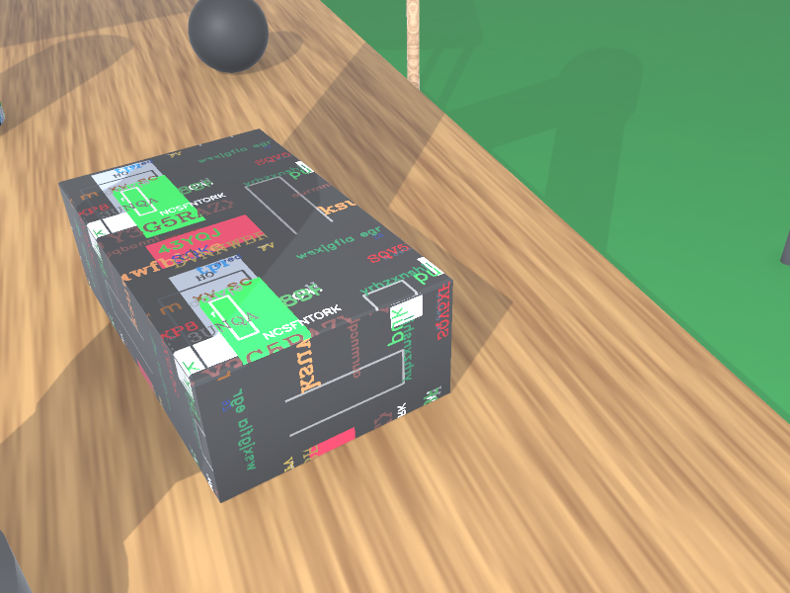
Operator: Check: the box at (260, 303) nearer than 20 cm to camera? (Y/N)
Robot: N
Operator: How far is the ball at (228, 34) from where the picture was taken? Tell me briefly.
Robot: Looks like 57.8 cm.
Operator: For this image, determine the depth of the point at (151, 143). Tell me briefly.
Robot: Looks like 51.7 cm.
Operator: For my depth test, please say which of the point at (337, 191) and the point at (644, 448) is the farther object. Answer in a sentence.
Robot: That would be the point at (337, 191).
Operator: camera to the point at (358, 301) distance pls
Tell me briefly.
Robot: Somewhere near 27.6 cm.
